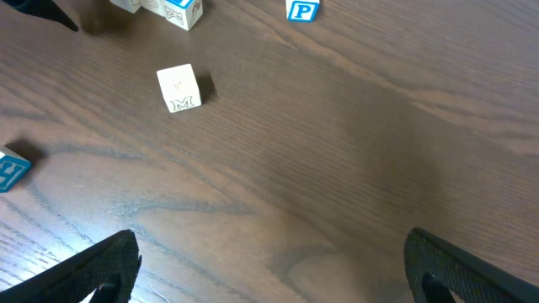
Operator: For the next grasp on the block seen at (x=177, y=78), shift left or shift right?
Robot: left
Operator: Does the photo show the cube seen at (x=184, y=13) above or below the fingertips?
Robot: above
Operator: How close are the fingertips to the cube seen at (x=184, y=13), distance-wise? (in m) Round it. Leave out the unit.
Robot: 0.25
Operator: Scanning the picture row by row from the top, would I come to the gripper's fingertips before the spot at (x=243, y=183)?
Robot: no
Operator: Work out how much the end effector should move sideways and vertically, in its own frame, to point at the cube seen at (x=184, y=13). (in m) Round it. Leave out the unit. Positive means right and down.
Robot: -0.08, -0.08
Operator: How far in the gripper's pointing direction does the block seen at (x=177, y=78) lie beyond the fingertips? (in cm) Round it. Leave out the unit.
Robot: 17
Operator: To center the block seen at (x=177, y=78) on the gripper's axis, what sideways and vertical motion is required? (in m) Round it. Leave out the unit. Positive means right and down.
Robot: -0.08, -0.03
